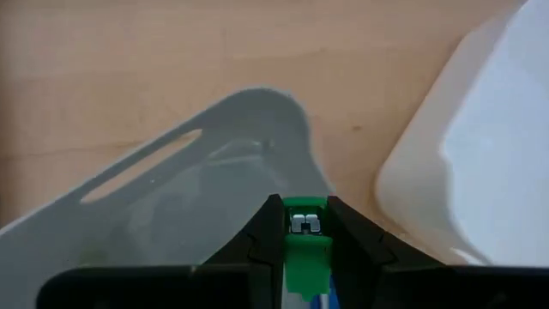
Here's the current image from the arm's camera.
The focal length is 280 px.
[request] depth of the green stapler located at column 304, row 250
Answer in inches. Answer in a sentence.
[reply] The green stapler located at column 304, row 250 sits 3.3 inches from the camera.
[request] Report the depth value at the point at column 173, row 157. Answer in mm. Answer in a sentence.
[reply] The camera is separated from the point at column 173, row 157 by 184 millimeters.
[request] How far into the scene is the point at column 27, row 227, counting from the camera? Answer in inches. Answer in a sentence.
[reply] The z-distance from the camera to the point at column 27, row 227 is 6.5 inches.
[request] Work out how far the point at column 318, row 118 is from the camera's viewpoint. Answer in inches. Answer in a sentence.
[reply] The point at column 318, row 118 sits 8.2 inches from the camera.
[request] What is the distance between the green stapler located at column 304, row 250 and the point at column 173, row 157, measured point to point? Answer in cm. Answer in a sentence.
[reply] The real-world distance between the green stapler located at column 304, row 250 and the point at column 173, row 157 is approximately 12.9 centimeters.
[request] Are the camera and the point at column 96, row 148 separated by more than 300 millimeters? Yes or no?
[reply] no
